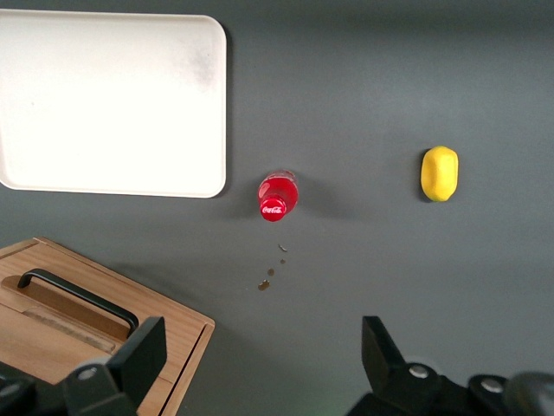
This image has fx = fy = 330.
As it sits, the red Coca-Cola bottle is 18.6 cm tall.
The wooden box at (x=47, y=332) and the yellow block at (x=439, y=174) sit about 55.7 cm from each other.
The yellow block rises 4.8 cm from the tabletop.
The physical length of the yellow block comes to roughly 8.2 cm.
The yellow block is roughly 5.1 cm across.
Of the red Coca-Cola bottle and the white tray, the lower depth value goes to the red Coca-Cola bottle.
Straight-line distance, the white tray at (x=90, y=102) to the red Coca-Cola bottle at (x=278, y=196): 36.6 cm.
